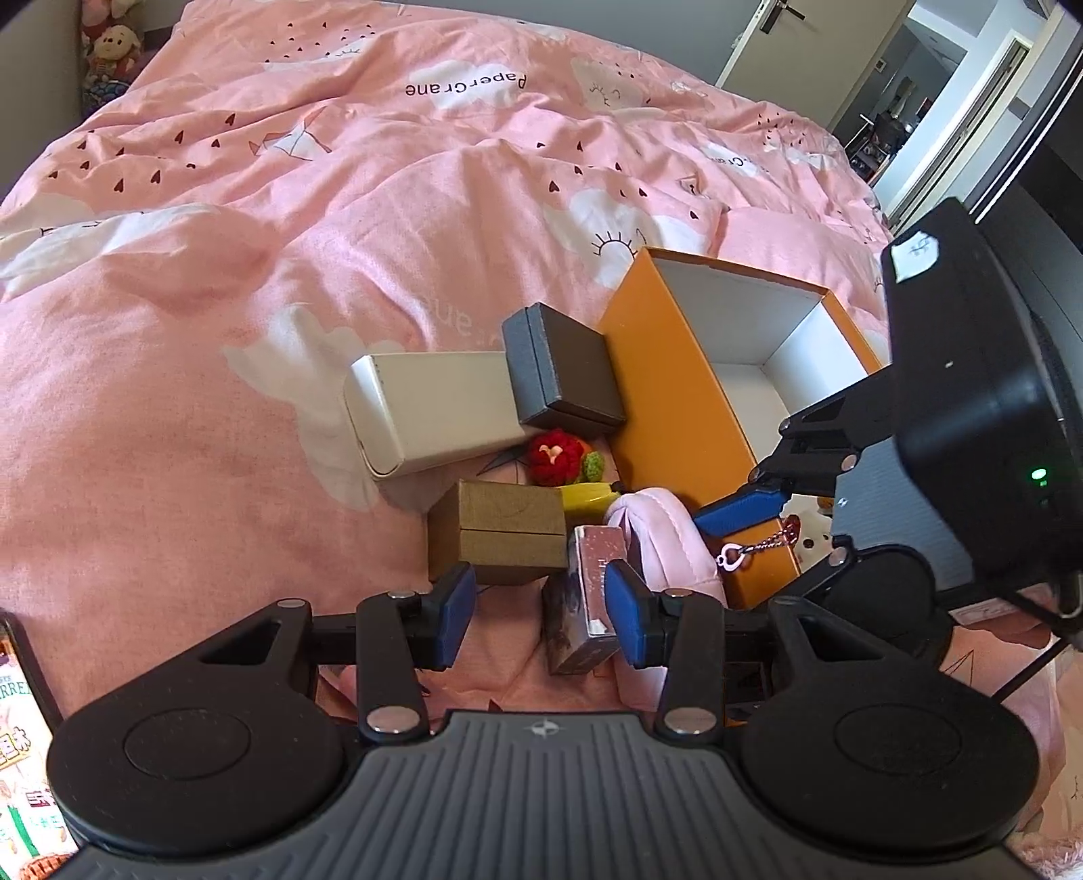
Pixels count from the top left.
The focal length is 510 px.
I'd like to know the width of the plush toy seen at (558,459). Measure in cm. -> Close to 4.5 cm.
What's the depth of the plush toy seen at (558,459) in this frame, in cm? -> Somewhere near 30.5 cm.
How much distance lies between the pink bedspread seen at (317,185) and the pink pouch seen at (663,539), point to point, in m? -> About 0.375 m.
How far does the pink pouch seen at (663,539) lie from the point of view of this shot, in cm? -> Around 23.5 cm.
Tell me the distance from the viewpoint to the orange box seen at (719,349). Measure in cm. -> 43.3 cm, roughly.
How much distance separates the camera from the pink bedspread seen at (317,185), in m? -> It's roughly 0.347 m from the lens.
